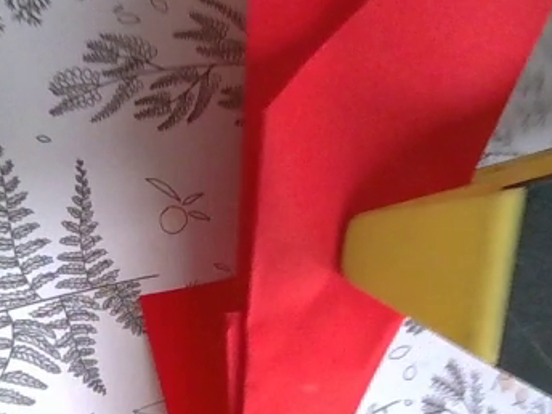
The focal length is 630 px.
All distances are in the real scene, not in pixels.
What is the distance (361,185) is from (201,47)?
7.1cm

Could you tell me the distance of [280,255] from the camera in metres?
0.138

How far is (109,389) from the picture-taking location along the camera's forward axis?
16.5 centimetres

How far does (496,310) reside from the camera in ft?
0.389

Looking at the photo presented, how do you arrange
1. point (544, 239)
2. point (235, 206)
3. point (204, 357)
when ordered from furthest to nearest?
point (235, 206)
point (204, 357)
point (544, 239)

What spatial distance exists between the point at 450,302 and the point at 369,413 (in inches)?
4.68

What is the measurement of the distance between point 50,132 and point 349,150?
0.074m

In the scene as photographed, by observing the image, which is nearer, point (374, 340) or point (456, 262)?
point (456, 262)

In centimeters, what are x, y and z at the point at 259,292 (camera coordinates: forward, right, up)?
(13.7, -0.4, -1.9)

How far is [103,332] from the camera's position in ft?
0.540

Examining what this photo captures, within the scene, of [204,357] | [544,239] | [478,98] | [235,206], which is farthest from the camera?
[235,206]

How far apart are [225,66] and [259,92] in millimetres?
55

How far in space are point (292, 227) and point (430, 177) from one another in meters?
0.033

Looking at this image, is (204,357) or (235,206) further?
(235,206)

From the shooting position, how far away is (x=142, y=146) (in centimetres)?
17.1

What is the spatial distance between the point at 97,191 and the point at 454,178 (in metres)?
0.089

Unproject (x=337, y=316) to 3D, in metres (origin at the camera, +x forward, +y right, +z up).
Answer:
(0.142, 0.014, -0.025)

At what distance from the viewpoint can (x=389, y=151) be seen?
13.8 cm

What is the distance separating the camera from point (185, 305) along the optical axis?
0.170 meters

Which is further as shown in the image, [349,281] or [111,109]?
[111,109]

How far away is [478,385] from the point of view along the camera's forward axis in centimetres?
26.9

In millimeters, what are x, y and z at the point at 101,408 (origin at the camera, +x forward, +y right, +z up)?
(164, -47, -54)

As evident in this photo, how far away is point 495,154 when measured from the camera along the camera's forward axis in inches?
10.63
